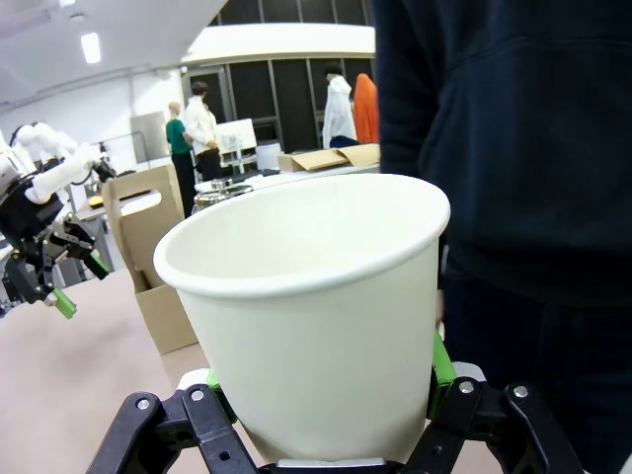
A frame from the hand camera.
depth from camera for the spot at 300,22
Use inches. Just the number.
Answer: 231.8
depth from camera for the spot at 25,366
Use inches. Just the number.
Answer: 15.8
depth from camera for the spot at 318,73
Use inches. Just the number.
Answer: 256.5
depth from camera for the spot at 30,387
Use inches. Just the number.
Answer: 14.0
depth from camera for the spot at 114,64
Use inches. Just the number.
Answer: 174.9
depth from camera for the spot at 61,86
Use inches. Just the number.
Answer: 176.7
